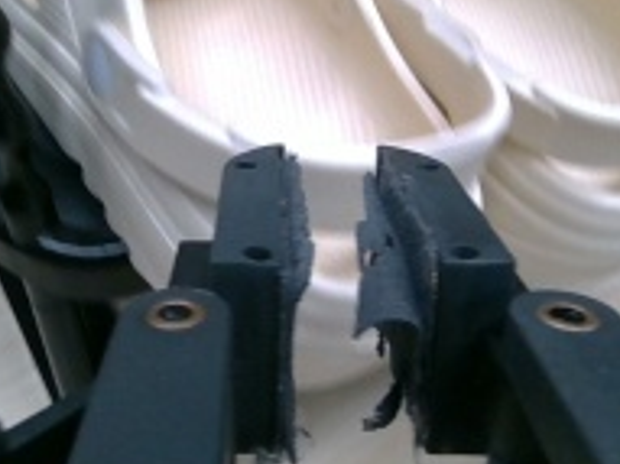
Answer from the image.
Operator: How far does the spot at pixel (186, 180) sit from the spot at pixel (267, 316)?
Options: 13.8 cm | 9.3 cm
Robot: 9.3 cm
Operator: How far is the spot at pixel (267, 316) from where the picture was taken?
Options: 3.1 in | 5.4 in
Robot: 3.1 in
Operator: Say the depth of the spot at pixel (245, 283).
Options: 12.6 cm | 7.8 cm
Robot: 7.8 cm
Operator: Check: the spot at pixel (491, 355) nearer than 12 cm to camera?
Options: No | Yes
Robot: Yes
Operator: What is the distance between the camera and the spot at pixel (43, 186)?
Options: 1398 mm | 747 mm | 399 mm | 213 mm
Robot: 213 mm
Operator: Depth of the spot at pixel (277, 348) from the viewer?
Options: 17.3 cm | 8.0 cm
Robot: 8.0 cm
